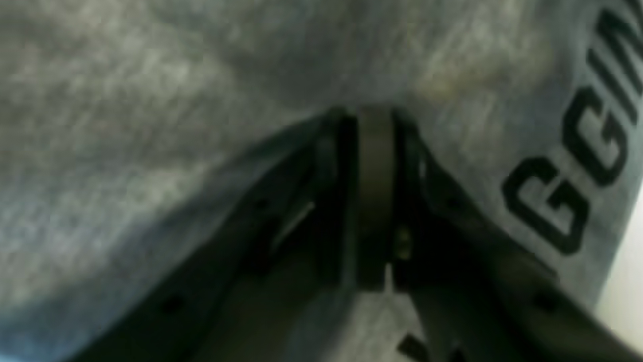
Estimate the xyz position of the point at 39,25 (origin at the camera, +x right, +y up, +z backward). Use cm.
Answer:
(-6.2, 3.5, -10.1)

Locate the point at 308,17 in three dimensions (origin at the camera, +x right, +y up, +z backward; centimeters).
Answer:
(-0.3, 4.6, -12.0)

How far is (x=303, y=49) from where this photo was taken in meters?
0.118

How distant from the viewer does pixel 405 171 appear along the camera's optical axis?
9.3cm

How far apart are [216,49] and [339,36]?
0.109ft

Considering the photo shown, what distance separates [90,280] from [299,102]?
65 millimetres

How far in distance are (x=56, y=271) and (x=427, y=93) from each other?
4.03 inches

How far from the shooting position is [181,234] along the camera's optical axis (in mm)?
113

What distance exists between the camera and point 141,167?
108 mm

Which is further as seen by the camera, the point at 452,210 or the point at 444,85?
the point at 444,85

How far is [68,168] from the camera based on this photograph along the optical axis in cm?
10.3

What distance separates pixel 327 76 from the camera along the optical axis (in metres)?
0.120

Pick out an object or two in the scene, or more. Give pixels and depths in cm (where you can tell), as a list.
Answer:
- lettering (587,133)
- T-shirt (87,68): 10.4 cm

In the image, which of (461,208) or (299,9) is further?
(299,9)

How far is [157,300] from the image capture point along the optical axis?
0.218 ft

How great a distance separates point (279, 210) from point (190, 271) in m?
0.019

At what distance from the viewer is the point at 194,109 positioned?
0.111 metres

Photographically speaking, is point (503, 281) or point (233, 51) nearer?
point (503, 281)
